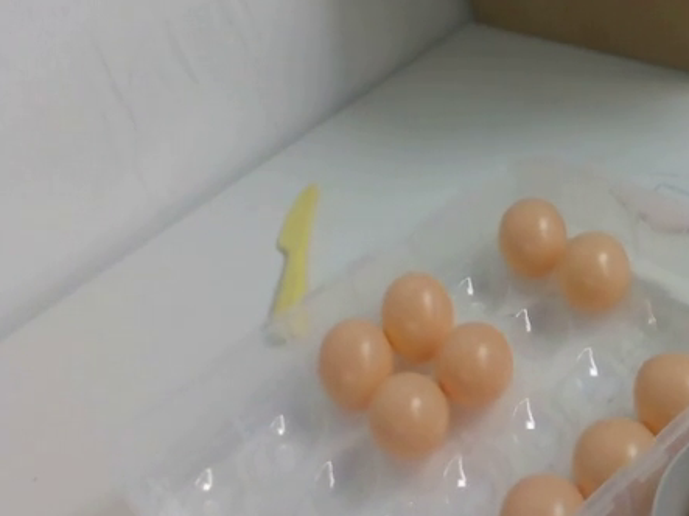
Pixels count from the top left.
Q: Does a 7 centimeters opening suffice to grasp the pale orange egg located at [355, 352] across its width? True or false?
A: True
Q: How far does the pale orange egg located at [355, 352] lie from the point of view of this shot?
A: The camera is 51.3 centimeters from the pale orange egg located at [355, 352].
